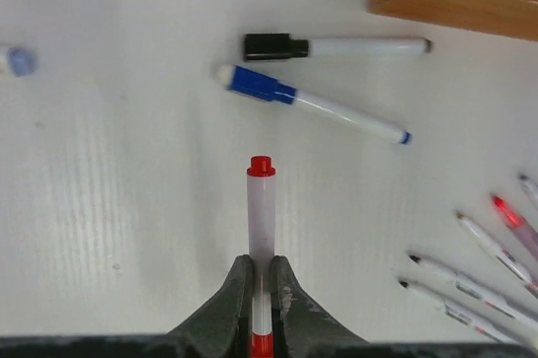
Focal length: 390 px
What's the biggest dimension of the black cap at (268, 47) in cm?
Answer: Around 3.3cm.
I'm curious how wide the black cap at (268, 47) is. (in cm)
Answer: Around 1.2cm.
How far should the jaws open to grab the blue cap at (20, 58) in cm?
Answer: Around 1.1cm.
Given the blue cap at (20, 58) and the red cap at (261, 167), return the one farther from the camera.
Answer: The blue cap.
